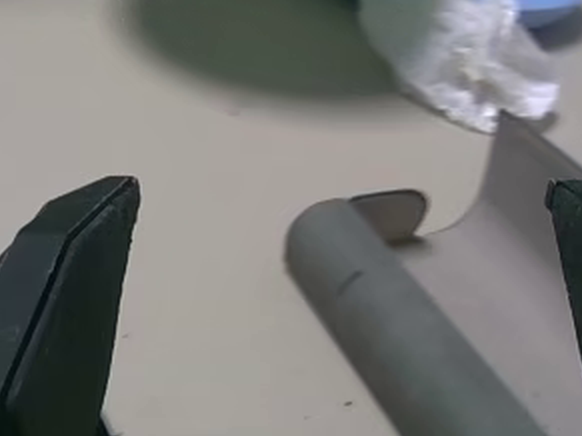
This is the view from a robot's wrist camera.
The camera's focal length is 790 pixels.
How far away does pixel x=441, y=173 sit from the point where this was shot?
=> 13.3 inches.
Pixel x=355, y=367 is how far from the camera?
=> 9.5 inches.
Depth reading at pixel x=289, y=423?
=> 9.0 inches.
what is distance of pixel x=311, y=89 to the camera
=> 14.9 inches.
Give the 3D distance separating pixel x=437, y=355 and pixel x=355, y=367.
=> 1.1 inches.
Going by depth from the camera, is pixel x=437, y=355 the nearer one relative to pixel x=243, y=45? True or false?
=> True.
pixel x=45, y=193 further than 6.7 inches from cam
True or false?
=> True.
